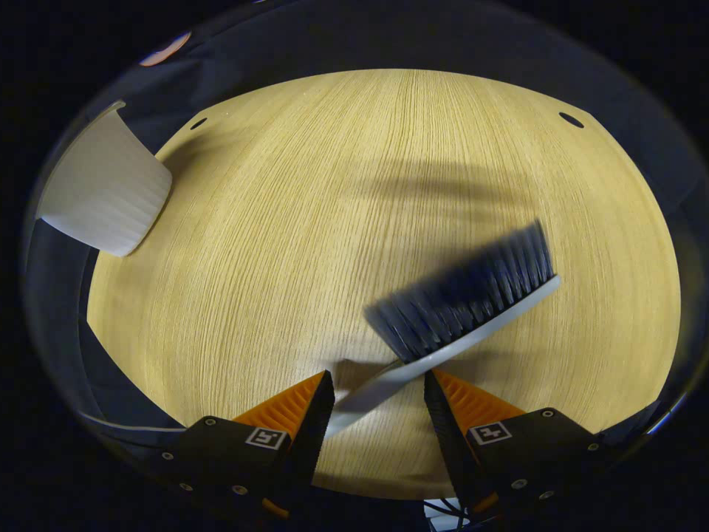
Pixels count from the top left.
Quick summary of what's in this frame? A fisheye view of a light wood-grain tabletop with a dark-bristled brush near two black-and-orange gripper fingers and a whitish ribbed container at the left edge.
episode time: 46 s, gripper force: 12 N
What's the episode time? 46 s
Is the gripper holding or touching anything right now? Its fingers are around the pale handle of a brush.
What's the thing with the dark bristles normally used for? Sweeping up dust and debris
Please tell me whether the spot at (281, 219) or the spot at (303, 305) is farther from the camera. the spot at (281, 219)
